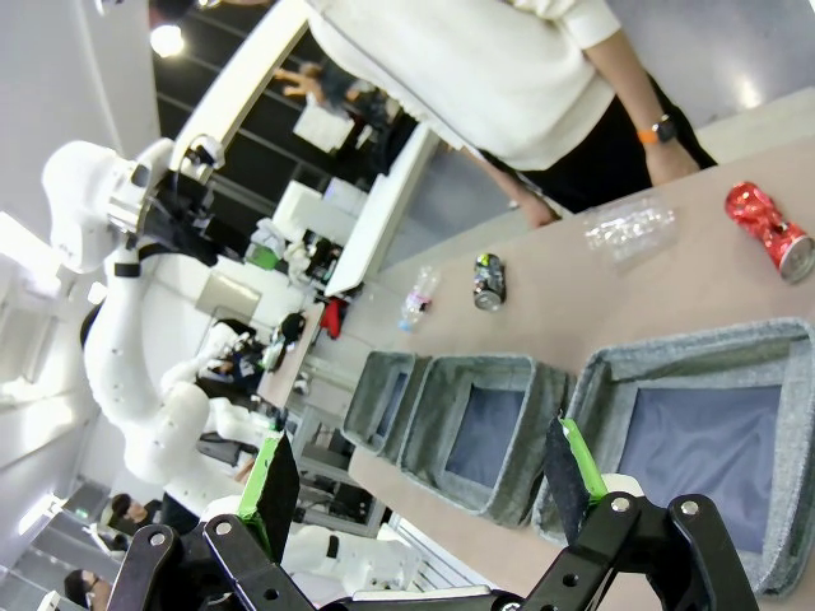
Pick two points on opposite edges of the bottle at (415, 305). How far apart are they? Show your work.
Actual size ≈ 17.4 cm
Opposite edges: (403, 330), (433, 268)
Size in pixels = √((433 - 403)² + (330 - 268)²) = 69 px
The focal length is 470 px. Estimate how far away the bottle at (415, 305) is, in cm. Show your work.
Distance = focal length · actual size / size in pixels = 470 · 17.4 / 69 = 118.5 cm
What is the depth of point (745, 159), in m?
0.452
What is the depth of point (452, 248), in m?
3.475
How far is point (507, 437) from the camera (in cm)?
67.4
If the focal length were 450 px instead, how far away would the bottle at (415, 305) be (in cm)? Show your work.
Distance = focal length · actual size / size in pixels = 450 · 17.4 / 69 = 113.5 cm
